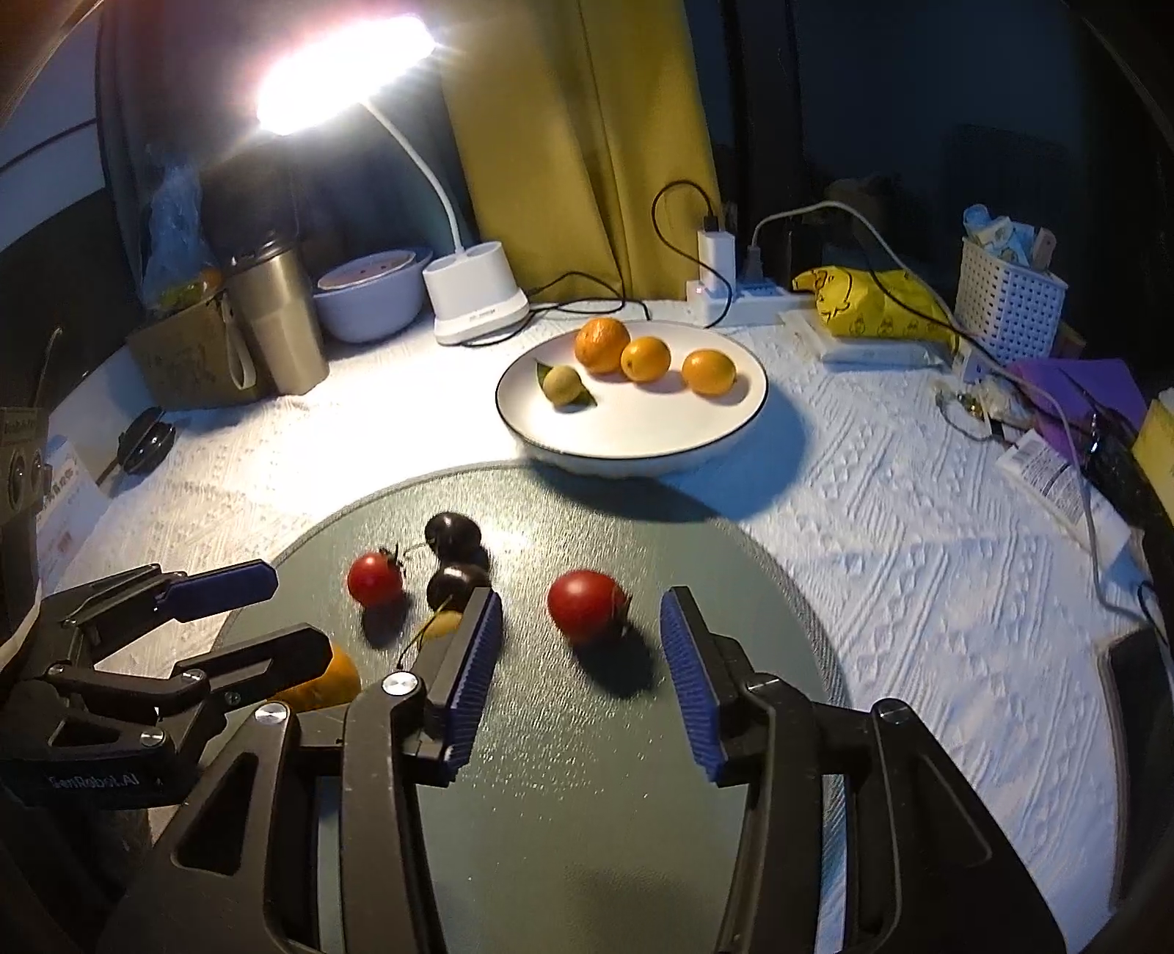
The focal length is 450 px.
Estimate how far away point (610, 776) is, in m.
0.14
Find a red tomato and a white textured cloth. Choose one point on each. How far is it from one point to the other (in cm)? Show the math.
Red tomato: pixel (588, 606), depth ≈ 16.5 cm
White textured cloth: pixel (918, 514), depth ≈ 20.2 cm
Gap across the image ≈ 18.8 cm
Depth gap = 20.2 - 16.5 = 3.7 cm
Total distance = √(gap across the image² + depth gap²) = √(18.8² + 3.7²) = 19.2 cm
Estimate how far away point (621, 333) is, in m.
0.32
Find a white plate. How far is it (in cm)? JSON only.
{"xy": [661, 434], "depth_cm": 27.4}
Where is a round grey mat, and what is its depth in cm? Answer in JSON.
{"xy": [588, 808], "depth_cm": 12.7}
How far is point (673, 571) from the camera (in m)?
0.20
